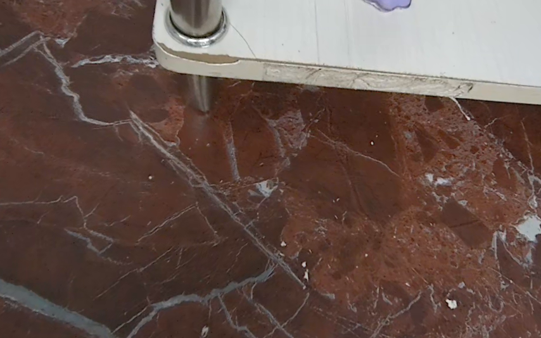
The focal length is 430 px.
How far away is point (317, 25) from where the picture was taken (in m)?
0.223

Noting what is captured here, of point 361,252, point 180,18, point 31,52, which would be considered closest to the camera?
point 180,18

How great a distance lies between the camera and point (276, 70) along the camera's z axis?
0.215m

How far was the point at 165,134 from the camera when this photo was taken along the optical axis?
0.259m

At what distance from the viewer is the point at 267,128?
0.269 metres

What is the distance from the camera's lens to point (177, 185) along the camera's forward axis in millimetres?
248

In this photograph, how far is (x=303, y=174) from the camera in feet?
0.857

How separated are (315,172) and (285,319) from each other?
82mm

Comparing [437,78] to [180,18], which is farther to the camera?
[437,78]

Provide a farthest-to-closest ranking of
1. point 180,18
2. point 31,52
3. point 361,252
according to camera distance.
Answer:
point 31,52 > point 361,252 > point 180,18

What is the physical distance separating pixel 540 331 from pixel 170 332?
20.8 cm

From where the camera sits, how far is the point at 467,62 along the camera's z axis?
228mm

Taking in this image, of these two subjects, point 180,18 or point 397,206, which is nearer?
point 180,18

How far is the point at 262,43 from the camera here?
0.212 metres

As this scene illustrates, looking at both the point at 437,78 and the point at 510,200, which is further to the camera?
the point at 510,200

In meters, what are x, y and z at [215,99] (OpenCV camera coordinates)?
(-0.034, -0.042, 0.269)

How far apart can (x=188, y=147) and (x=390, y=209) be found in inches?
5.03

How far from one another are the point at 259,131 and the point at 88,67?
0.368 feet

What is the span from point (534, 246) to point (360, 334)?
12.9 centimetres

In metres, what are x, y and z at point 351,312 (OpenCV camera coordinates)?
(0.045, 0.072, 0.234)

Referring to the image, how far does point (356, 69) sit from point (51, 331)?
190 mm

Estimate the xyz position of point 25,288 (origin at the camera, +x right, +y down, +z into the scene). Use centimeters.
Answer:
(-11.8, 5.3, 21.8)

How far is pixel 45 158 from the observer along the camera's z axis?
24.4cm
